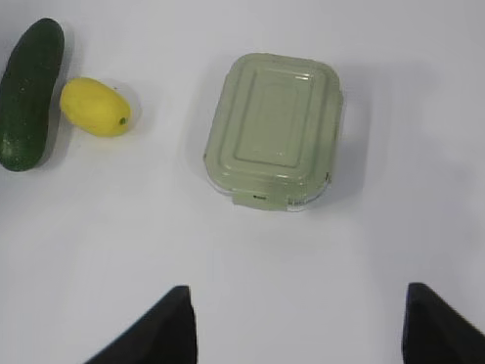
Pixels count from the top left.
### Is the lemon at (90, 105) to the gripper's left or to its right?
Left, no doubt.

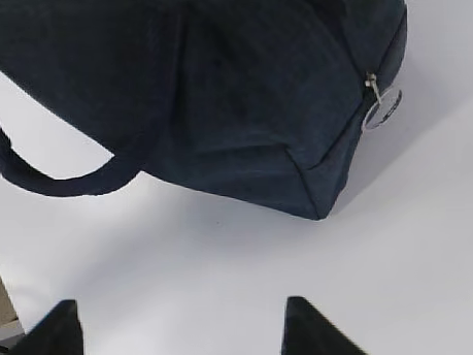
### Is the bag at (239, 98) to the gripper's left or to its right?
Right, no doubt.

